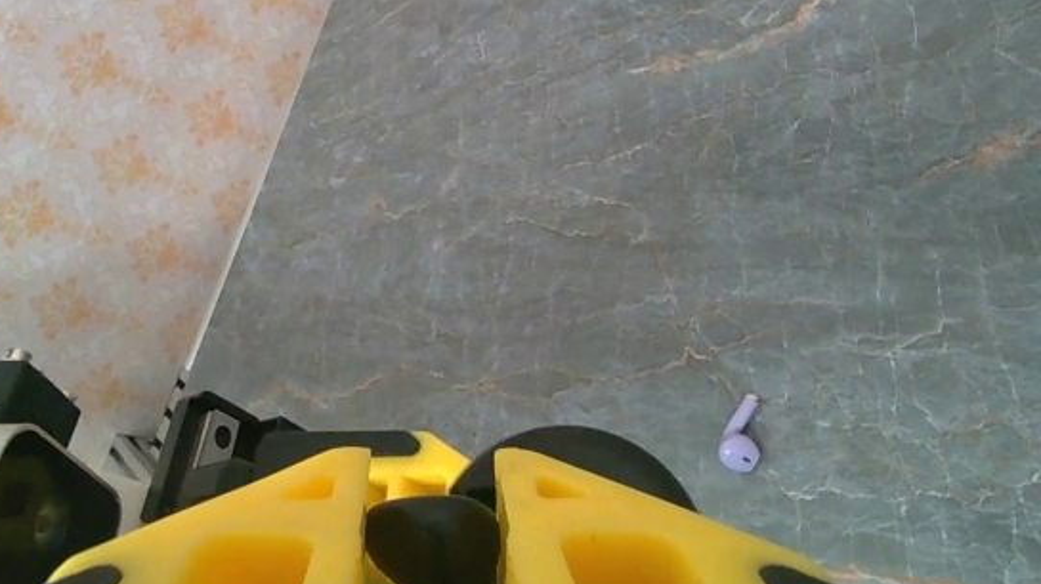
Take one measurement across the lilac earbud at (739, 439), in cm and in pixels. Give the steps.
Physical size ≈ 2.9 cm
Edges: (739, 403), (739, 472)
Size in the image = 472 − 403 = 69 px
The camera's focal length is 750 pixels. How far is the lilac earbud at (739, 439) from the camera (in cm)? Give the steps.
Depth = focal length × physical size ÷ size in the image = 750 × 2.9 ÷ 69 = 31.5 cm
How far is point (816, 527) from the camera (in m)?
0.298
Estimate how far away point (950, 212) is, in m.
0.300
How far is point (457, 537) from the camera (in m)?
0.087
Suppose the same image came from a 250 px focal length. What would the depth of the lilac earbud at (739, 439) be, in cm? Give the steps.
Depth = focal length × physical size ÷ size in the image = 250 × 2.9 ÷ 69 = 10.5 cm
